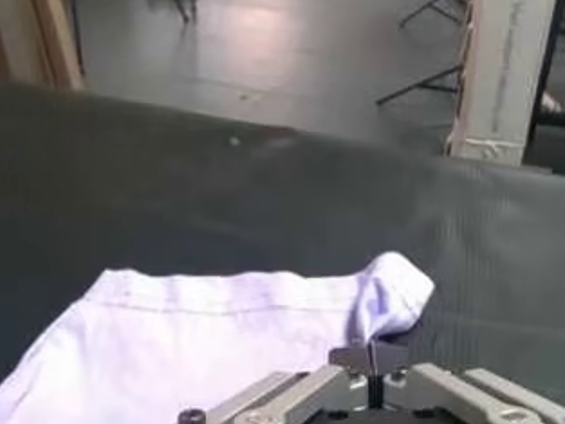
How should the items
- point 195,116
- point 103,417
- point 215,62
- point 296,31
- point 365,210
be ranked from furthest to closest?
point 296,31 → point 215,62 → point 195,116 → point 365,210 → point 103,417

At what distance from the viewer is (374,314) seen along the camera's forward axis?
0.820 feet

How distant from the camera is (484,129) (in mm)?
1045

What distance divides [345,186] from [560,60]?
2.576 m

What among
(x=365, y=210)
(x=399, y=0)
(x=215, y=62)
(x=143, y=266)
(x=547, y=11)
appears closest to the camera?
(x=143, y=266)

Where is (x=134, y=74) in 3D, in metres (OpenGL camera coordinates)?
(-0.592, 0.555, -2.477)

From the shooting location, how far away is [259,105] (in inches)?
88.31

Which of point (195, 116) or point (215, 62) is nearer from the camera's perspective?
point (195, 116)

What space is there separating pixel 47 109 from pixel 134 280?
192 millimetres

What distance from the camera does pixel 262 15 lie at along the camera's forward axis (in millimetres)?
3088

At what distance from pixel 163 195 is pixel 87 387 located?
11.0 centimetres

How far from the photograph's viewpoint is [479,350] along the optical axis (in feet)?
0.745

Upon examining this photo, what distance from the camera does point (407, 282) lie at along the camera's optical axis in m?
0.252

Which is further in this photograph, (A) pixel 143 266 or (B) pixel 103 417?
(A) pixel 143 266

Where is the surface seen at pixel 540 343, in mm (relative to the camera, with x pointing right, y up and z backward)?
(104, -53, -230)

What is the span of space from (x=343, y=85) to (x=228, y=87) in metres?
0.460

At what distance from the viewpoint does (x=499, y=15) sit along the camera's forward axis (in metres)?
0.942

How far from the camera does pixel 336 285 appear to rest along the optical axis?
10.23 inches

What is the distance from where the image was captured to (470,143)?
107.4 cm

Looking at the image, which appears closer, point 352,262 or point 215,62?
point 352,262

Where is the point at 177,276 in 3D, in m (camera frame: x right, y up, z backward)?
(-0.044, -0.028, -0.261)

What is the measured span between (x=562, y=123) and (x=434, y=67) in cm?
70.0

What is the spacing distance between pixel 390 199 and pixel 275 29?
2.768m
